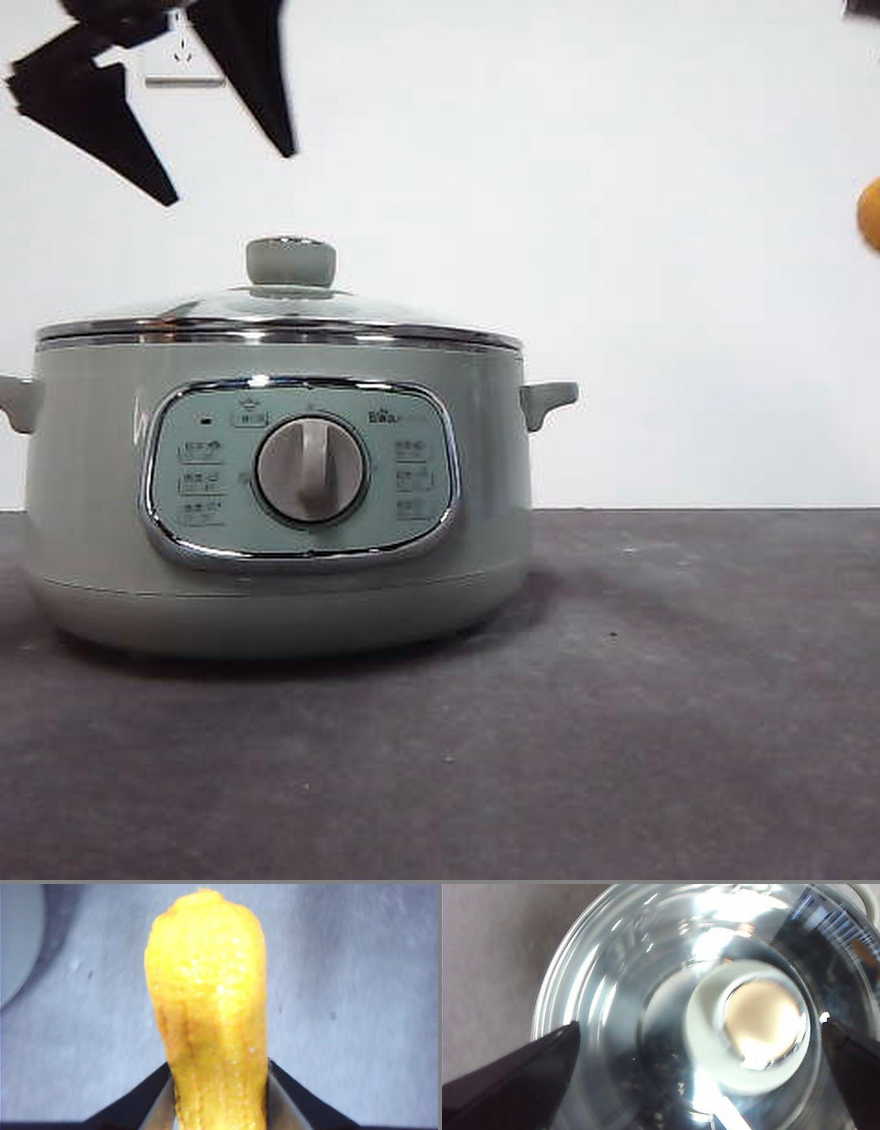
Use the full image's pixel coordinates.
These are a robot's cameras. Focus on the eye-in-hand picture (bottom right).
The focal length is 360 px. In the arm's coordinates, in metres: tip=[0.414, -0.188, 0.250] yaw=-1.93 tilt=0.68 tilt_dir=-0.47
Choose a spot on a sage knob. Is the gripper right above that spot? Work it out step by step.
Sage knob: pixel (750, 1022)
Where the gripper would land: (690, 1046)
Gap right in the picture ~ 0.028 m
Gap up in the picture ~ 0.010 m
Picture right, in the arm's axes = (cos(yaw), sin(yaw)) = (cos(-1.93), sin(-1.93)) = (-0.352, -0.936)
Picture up, in the arm's axes = (-sin(yaw), cos(yaw)) = (0.936, -0.352)
Move = gap right * picture right + gap up * picture up = 0.028 * (-0.352, -0.936) + 0.010 * (0.936, -0.352) = (0.000, -0.030) m
Goal = tip + move = (0.414, -0.188) + (0.000, -0.030) = (0.414, -0.218) m
Distance to move = sqrt(0.000**2 + (-0.030)**2) = 0.030 m
Lined up (within 0.02 m)? 0.030 >= 0.02, so no
